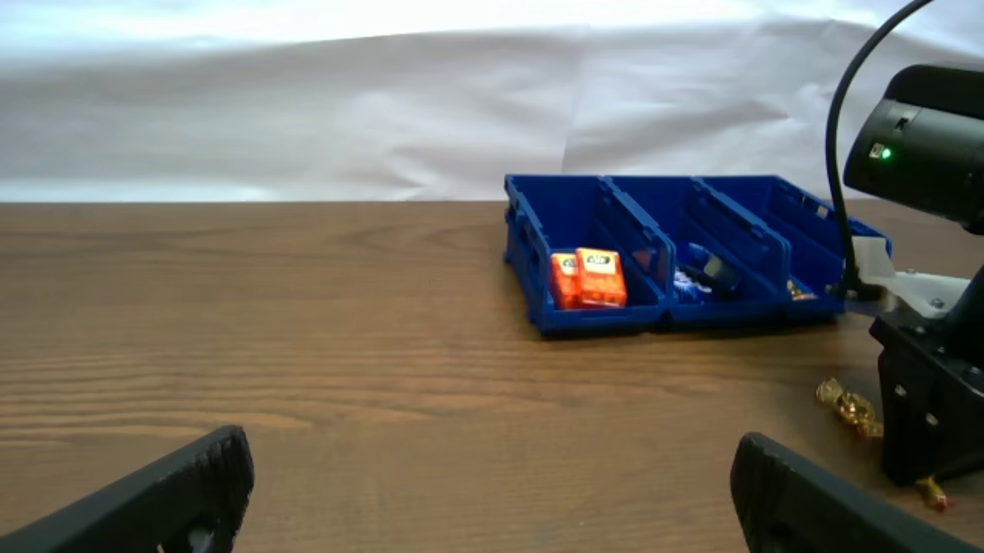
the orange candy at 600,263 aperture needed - 3.5cm
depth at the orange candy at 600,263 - 40.5cm
